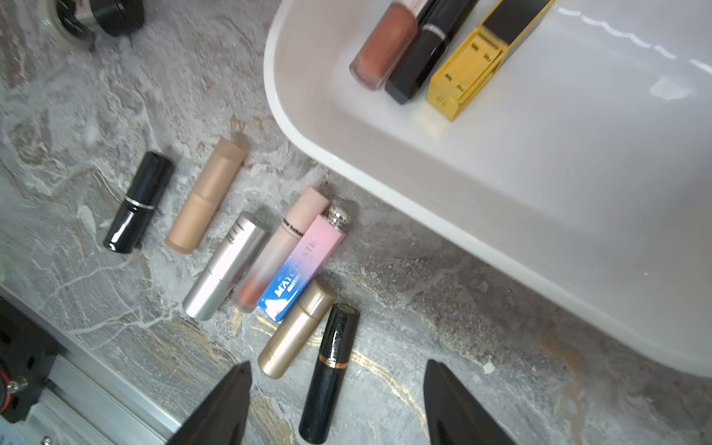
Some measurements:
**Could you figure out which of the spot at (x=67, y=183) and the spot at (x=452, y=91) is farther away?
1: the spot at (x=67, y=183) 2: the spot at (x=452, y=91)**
1

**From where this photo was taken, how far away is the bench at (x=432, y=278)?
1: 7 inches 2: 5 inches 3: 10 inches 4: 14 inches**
1

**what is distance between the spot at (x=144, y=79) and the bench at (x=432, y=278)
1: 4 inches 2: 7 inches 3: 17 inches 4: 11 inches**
4

